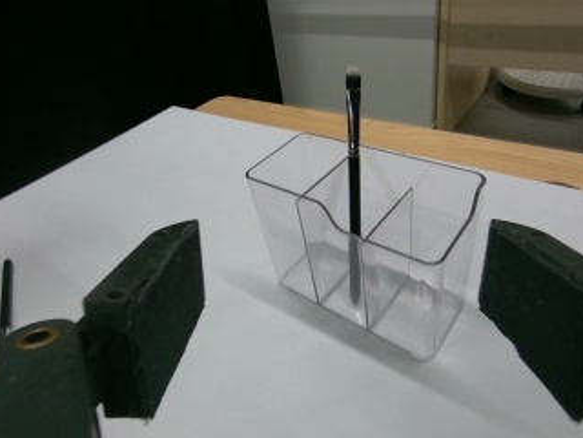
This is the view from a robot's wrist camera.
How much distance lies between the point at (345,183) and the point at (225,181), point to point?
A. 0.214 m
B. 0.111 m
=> A
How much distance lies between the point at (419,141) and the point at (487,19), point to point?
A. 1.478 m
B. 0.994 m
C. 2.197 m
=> B
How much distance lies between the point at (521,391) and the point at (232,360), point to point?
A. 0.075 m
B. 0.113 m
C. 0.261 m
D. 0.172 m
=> D
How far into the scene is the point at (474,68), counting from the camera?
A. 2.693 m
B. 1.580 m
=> B
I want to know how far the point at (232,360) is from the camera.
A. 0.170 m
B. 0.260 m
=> B
